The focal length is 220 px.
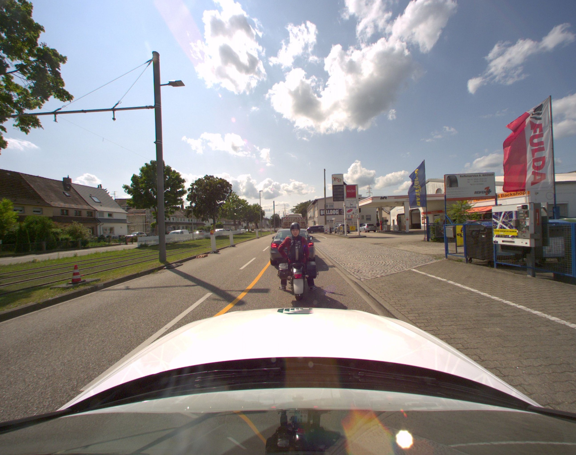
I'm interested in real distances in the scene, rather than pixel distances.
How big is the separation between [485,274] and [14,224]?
36144 millimetres

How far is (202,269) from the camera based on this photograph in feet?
27.4

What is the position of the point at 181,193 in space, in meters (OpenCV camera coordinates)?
(-13.32, -3.86, 25.95)

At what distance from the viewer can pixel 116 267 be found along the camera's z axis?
950 centimetres

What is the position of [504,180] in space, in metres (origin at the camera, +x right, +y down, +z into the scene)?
(8.99, -1.91, 9.11)

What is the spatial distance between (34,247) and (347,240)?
105ft

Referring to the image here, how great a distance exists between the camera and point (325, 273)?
7096 millimetres

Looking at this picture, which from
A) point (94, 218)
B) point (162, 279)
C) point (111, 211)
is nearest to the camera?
point (162, 279)

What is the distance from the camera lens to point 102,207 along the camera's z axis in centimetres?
3880

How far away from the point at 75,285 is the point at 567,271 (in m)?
12.1

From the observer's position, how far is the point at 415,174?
16785 mm

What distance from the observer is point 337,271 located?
290 inches

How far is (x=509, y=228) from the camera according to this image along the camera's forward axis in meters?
5.50

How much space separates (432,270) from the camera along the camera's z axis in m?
6.43

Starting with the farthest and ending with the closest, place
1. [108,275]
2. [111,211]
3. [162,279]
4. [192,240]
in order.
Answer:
1. [111,211]
2. [192,240]
3. [108,275]
4. [162,279]

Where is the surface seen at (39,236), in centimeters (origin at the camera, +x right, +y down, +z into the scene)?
(-2386, 96, 2036)

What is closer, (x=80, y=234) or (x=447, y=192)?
(x=447, y=192)

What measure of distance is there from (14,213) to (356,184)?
36.0 metres

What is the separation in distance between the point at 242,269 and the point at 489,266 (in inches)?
320

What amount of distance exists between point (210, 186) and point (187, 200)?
5593mm

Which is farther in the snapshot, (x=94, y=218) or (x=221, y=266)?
(x=94, y=218)

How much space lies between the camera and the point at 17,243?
22.3 meters

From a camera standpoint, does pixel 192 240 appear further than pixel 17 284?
Yes
